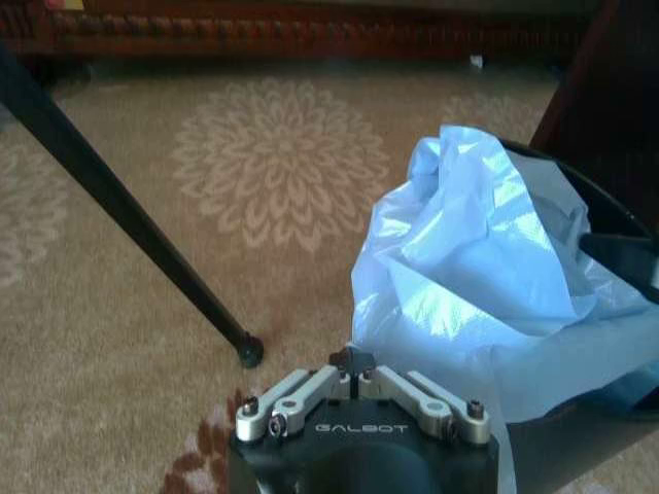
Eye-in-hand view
### More than 33 cm between the camera and the surface at (273, 221)?
Yes.

### camera to the tripod leg near (124, 216) distance pls
Round it.
Around 27 cm.

### Please verify whether the lens is less than 30 cm from the surface at (321, 290).
No.

### Say the depth of the surface at (305, 107). Round it.
Around 81 cm.

